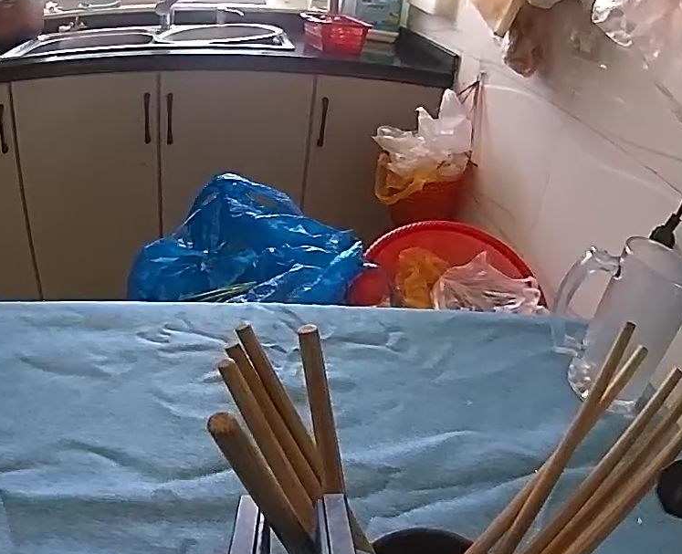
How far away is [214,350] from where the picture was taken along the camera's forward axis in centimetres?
46.3

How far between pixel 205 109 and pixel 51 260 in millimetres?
600

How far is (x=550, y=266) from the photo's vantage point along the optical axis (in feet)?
3.137

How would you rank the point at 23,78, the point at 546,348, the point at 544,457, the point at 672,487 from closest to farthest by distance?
1. the point at 672,487
2. the point at 544,457
3. the point at 546,348
4. the point at 23,78

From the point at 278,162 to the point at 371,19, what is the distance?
2.001 feet

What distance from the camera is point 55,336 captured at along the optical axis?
17.52 inches

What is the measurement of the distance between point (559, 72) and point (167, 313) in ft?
2.601

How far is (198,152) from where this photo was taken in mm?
1334

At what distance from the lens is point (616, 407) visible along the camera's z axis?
48.1 centimetres

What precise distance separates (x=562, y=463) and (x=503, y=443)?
22.1 cm

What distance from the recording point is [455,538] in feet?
0.770

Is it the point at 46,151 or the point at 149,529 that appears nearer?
the point at 149,529

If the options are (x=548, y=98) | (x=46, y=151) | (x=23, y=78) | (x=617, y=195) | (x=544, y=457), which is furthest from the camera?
(x=46, y=151)

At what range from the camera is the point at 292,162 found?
1399mm

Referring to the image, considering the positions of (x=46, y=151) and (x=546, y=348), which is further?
(x=46, y=151)

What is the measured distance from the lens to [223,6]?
1.581m

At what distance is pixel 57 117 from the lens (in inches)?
47.35

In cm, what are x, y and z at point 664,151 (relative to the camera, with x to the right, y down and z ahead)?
(44.3, -18.7, 67.0)

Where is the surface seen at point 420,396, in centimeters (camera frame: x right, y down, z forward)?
(6.7, 9.9, 46.0)

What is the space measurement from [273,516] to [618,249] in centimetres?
79.4

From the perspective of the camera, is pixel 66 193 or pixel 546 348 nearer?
pixel 546 348

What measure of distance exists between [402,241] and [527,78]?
1.414ft

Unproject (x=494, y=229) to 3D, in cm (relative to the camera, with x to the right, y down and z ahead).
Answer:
(32.4, -10.6, 115.9)
